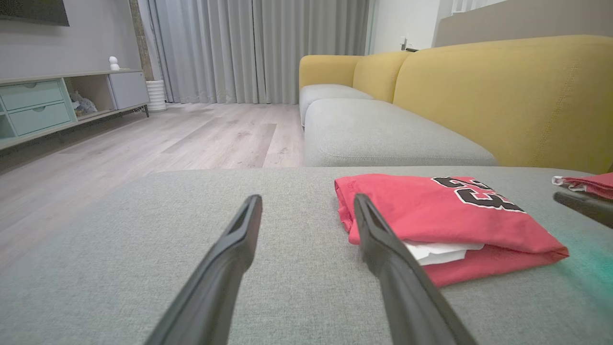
<question>At what distance from the camera does the mustard-yellow sofa backrest at [503, 96] appear? A rough figure will do. Spell it out.</question>
<answer>seventy-three centimetres</answer>
<question>How far from the camera would you say point [488, 292] is? A rough figure will do. Spell it out.</question>
<answer>twenty centimetres</answer>
<question>Estimate the camera's range to point [221, 47]. A rough figure will do. Spell it out.</question>
<answer>three hundred twenty-two centimetres</answer>
<question>What depth does the camera see point [348, 58] at? A rough figure will do. Spell it out.</question>
<answer>two hundred fifty-eight centimetres</answer>
<question>I wonder if point [188, 229] is further away from the camera than point [511, 64]. (yes/no)</question>
<answer>no</answer>
<question>Say the depth of point [79, 96]. A rough figure will do. Spell it out.</question>
<answer>one hundred ninety centimetres</answer>
<question>Work out how far point [366, 172] is from the camera's viewpoint. A rough figure will do. Spell it out.</question>
<answer>forty-five centimetres</answer>
<question>For the log: distance between the mustard-yellow sofa backrest at [503, 96] and point [79, 96]? A rough figure will do. Spell it out.</question>
<answer>two hundred eighty-five centimetres</answer>
